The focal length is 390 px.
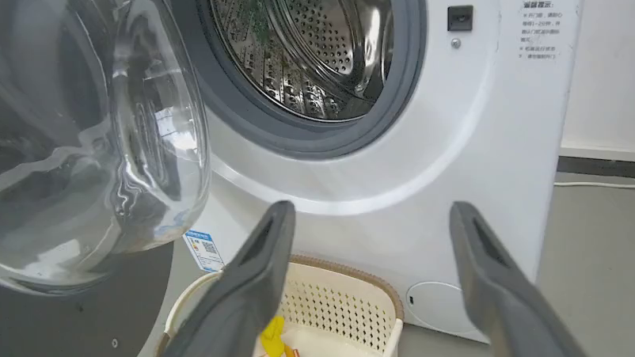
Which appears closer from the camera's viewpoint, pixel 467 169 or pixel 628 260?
pixel 467 169

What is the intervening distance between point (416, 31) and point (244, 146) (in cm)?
29.8

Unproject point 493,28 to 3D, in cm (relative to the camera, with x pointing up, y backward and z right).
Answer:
(13.1, -32.6, 15.3)

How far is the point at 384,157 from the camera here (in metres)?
0.460

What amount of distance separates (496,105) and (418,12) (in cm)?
11.3

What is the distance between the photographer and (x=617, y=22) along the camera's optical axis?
0.665m

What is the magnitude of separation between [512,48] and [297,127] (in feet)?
1.031

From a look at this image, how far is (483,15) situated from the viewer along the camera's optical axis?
12.89 inches

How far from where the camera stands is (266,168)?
56.7 centimetres

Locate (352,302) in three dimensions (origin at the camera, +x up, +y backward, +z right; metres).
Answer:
(-0.185, -0.573, 0.052)

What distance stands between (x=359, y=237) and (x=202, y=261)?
14.76 inches

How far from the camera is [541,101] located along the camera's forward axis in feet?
1.064

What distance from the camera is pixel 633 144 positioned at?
2.462 ft

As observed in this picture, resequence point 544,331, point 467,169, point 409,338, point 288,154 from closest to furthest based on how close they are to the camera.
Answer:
point 544,331, point 467,169, point 288,154, point 409,338

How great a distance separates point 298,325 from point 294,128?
33.1cm

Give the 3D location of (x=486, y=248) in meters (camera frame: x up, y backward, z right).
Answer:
(-0.017, -0.090, 0.041)

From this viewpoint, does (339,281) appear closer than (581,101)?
Yes

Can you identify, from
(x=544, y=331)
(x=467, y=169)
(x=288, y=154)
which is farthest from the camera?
(x=288, y=154)

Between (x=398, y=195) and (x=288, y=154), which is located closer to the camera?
(x=398, y=195)

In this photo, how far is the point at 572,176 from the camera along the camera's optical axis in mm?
831

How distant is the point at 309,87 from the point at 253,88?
23.2cm

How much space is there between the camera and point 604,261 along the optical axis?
2.092 feet

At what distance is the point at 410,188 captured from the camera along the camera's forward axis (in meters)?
0.451
